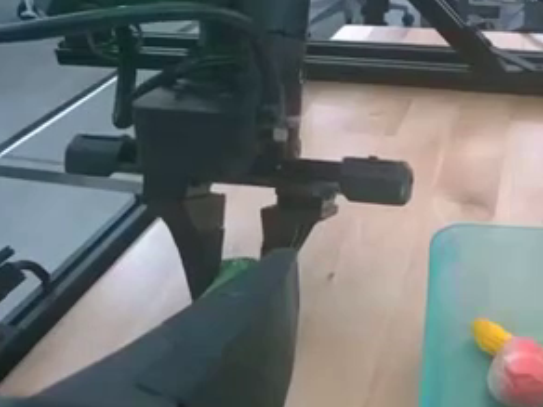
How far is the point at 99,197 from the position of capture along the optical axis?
217.7cm

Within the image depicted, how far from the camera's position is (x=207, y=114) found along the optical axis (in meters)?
0.27

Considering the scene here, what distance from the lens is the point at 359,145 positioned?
0.50m

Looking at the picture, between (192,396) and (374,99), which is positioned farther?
(374,99)

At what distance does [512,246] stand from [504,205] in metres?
0.14

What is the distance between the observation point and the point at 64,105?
9.653 feet

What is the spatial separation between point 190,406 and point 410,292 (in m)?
0.30

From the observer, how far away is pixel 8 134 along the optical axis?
8.898 ft

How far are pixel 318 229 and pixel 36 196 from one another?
1998 millimetres

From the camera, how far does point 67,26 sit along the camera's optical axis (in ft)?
0.79

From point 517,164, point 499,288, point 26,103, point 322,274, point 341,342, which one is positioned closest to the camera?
point 499,288

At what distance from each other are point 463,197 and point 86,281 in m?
0.26

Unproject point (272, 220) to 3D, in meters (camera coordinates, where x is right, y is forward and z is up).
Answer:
(0.002, 0.319, -0.009)

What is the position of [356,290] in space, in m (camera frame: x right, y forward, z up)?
(0.051, 0.357, -0.052)

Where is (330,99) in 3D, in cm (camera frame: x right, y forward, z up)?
(5.9, 58.8, 10.2)

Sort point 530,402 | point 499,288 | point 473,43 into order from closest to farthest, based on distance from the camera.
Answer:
point 530,402 → point 499,288 → point 473,43

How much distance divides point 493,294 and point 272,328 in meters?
0.23

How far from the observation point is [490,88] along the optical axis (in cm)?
55.8

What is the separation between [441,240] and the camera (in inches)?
11.22

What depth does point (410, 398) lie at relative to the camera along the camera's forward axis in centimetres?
28.7

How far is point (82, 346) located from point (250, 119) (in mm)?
170

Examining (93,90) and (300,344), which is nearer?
(300,344)

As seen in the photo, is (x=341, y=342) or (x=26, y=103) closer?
(x=341, y=342)
